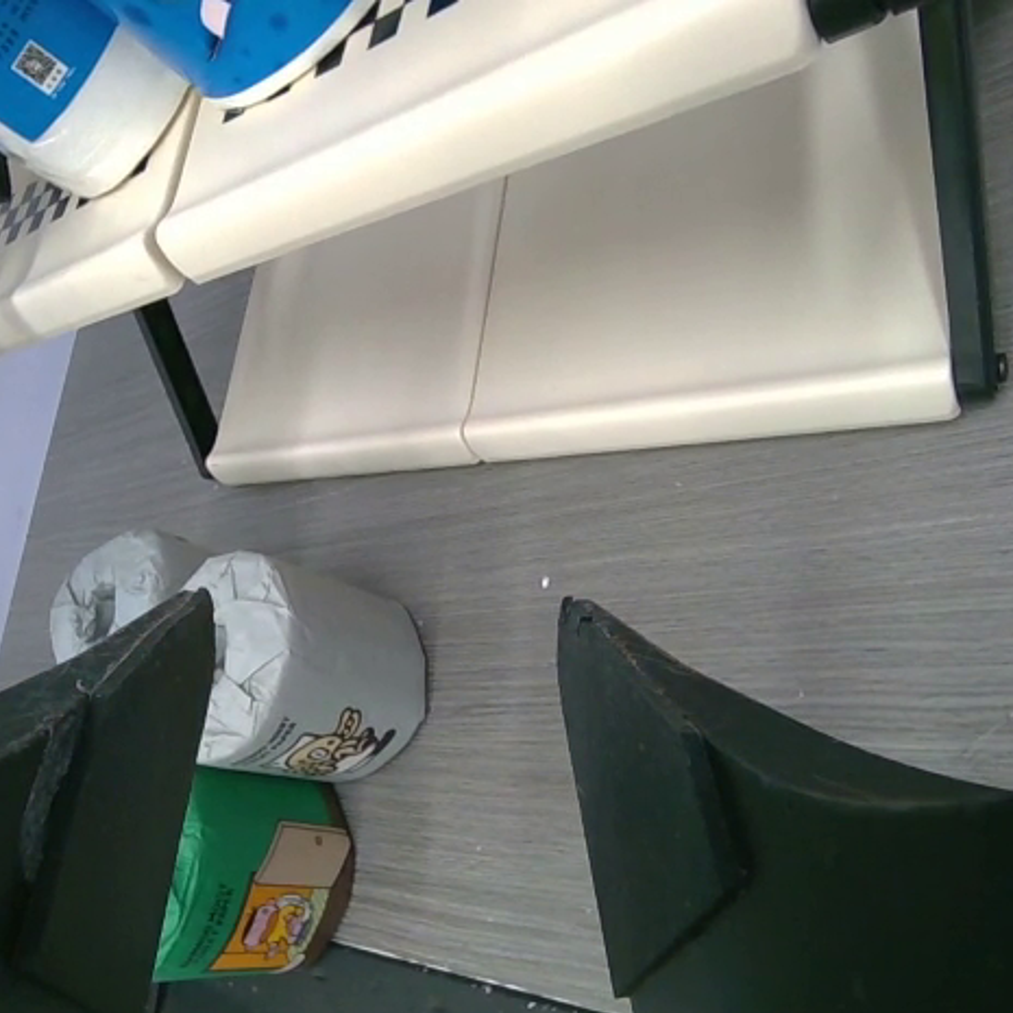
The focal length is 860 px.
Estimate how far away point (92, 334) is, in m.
0.861
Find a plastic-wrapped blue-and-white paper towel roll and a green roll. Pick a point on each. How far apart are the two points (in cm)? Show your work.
Plastic-wrapped blue-and-white paper towel roll: at (55, 86), depth ~ 33.4 cm
Green roll: at (264, 870), depth ~ 40.6 cm
Offset in the image plane ~ 34.6 cm
Depth offset = 40.6 - 33.4 = 7.2 cm
Straight-line distance = sqrt(offset in the image plane**2 + depth offset**2) = sqrt(34.6**2 + 7.2**2) = 35.3 cm
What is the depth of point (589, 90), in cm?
20.4
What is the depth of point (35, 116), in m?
0.340
